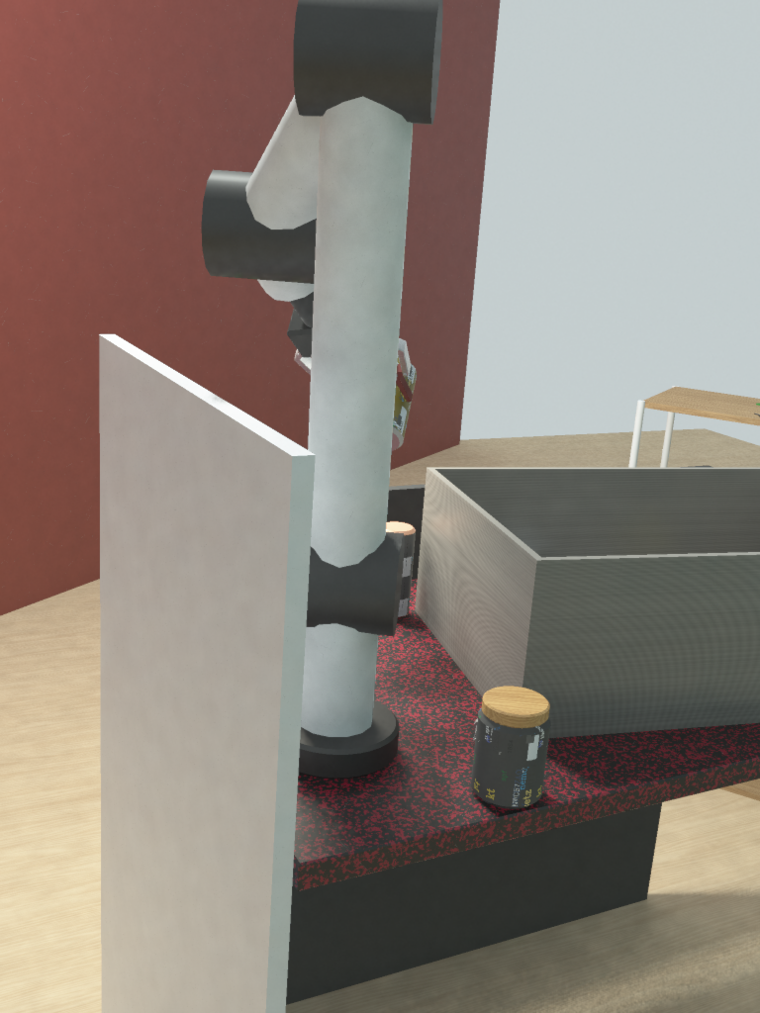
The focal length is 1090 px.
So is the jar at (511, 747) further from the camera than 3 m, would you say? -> no
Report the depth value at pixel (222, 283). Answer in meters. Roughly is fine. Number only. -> 4.2
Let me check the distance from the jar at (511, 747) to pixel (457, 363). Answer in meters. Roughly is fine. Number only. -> 5.2
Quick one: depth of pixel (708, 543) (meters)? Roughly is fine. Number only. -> 1.7
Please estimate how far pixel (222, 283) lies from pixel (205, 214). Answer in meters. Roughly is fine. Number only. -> 3.2
